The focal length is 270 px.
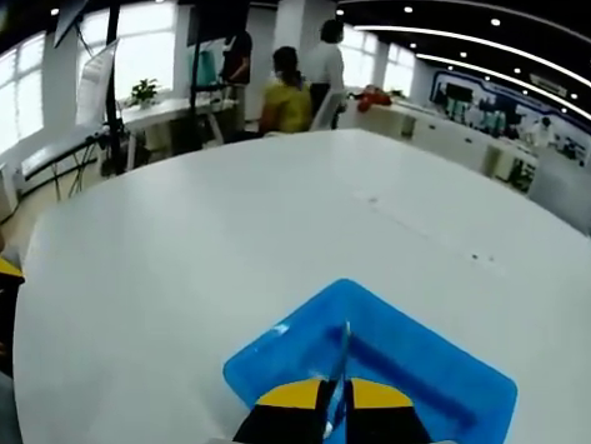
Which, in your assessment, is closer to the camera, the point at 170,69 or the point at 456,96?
the point at 170,69

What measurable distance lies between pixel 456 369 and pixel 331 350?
0.101 metres

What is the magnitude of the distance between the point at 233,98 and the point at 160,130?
91.7 cm

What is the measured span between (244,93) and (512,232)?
7.703ft

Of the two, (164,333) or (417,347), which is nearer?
(417,347)

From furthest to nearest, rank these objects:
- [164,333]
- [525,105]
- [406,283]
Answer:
[525,105] → [406,283] → [164,333]

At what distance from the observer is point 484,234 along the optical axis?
0.384 meters

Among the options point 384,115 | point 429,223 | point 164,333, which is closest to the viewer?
point 164,333

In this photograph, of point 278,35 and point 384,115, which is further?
point 278,35

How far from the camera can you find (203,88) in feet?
4.824

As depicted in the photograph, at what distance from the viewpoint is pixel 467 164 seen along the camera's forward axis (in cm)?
200.2

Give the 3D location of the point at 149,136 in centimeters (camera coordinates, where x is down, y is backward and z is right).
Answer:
(-99.1, -257.5, -167.6)

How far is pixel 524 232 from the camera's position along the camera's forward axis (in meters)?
0.410

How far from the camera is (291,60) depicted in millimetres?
1526

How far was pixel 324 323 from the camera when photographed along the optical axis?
20.1cm

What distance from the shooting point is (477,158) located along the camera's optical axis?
191.1cm

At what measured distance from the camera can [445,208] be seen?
45.6cm

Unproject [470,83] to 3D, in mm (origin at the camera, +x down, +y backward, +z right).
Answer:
(-3155, -4203, 3565)

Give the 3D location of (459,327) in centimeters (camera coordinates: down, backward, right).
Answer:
(10.5, -21.7, 16.5)

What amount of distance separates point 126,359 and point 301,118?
1721 mm

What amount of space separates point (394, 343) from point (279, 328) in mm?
89

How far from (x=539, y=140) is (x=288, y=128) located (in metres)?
4.384

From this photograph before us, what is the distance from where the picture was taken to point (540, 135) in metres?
2.882
